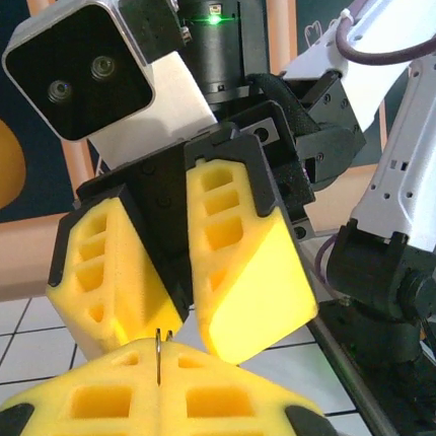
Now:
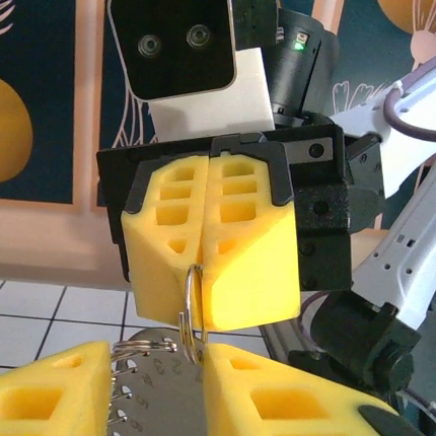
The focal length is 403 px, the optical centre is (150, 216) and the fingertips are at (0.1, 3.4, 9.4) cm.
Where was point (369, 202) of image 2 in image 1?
[343, 142]
